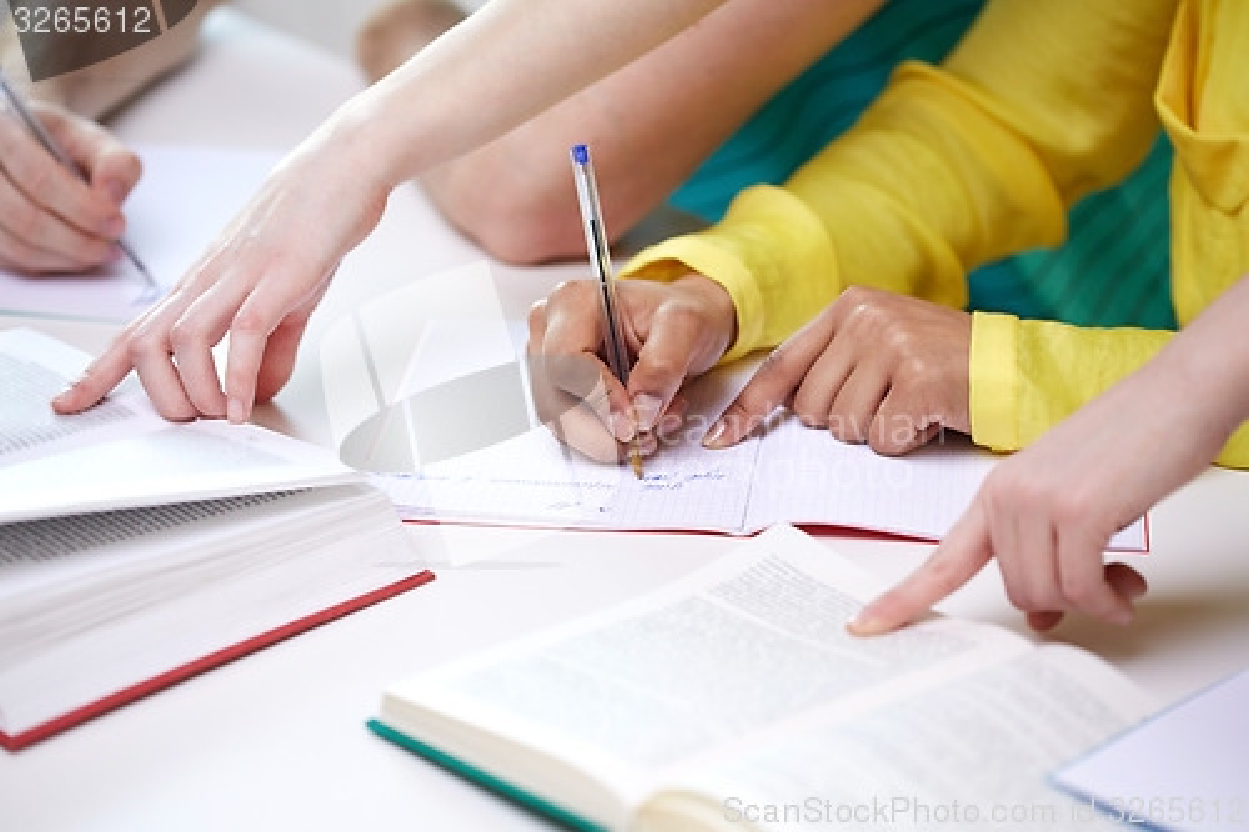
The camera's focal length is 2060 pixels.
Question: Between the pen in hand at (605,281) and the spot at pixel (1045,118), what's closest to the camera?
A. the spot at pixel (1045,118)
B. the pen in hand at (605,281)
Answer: B

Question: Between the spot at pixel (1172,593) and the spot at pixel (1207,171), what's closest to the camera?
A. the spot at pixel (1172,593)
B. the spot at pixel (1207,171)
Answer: A

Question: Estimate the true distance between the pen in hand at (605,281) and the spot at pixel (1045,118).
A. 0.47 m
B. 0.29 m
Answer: B

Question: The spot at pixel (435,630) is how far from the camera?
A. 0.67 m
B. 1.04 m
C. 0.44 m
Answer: A

